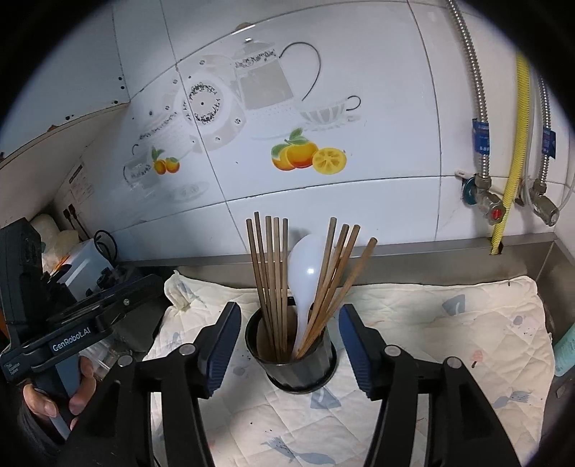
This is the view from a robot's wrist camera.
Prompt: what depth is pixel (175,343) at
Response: 40cm

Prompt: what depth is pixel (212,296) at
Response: 46cm

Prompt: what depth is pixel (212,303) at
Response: 47cm

